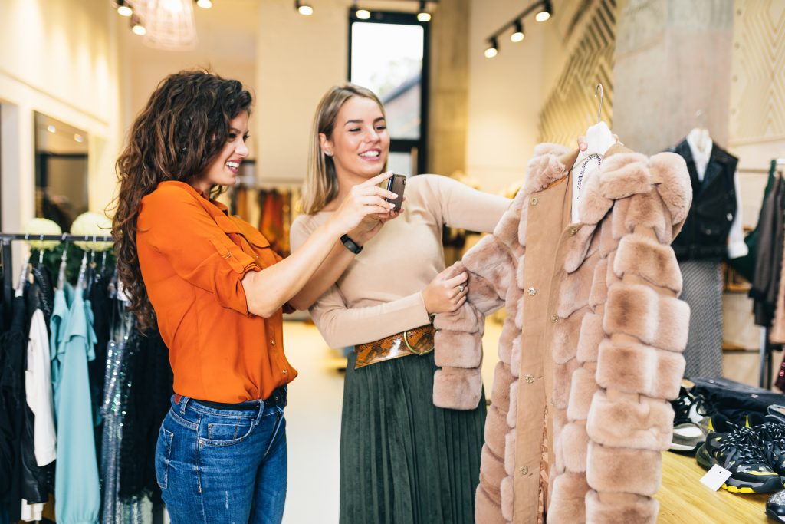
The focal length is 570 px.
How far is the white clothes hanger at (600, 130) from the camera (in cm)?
135.9
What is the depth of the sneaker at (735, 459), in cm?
163.6
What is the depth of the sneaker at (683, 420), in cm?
199.0
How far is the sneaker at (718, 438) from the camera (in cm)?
178.2
